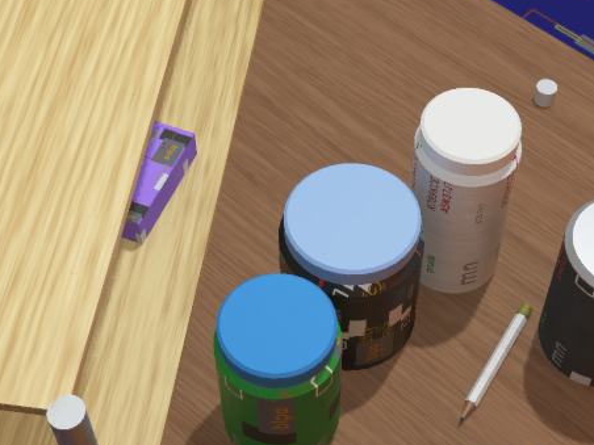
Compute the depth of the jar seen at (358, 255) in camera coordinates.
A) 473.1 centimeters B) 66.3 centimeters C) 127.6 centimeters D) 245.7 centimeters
B) 66.3 centimeters
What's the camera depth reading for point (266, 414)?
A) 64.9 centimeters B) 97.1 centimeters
A) 64.9 centimeters
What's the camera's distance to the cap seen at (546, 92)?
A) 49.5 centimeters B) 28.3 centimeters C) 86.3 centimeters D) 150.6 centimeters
C) 86.3 centimeters
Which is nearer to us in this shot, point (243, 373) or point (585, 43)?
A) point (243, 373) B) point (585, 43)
A) point (243, 373)
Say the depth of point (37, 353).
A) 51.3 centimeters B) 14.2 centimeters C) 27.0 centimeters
A) 51.3 centimeters
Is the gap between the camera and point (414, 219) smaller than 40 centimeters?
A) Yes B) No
B) No
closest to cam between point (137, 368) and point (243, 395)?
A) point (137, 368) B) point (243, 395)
B) point (243, 395)
